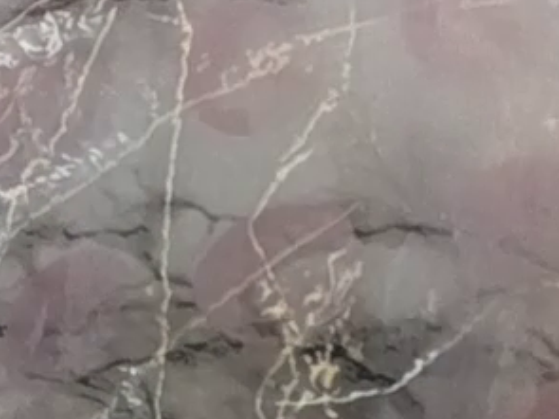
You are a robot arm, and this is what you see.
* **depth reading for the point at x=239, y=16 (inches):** 4.7
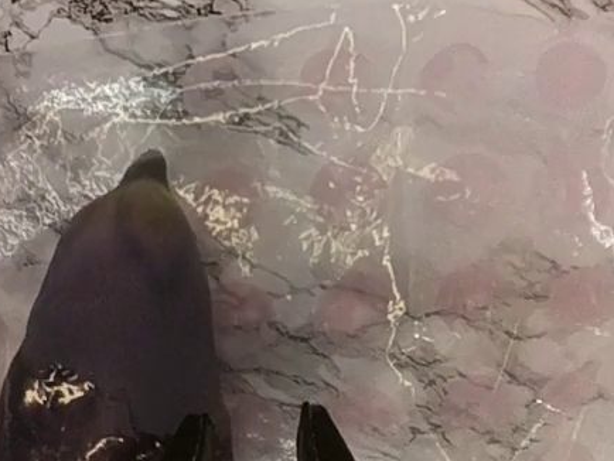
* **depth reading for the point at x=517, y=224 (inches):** 6.5
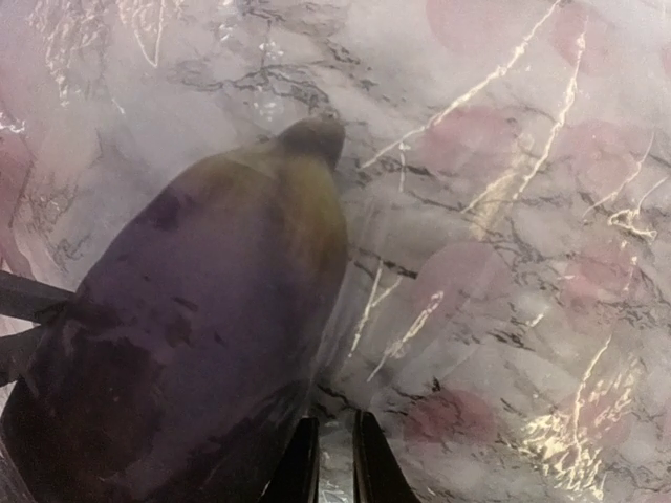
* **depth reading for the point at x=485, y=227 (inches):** 3.5
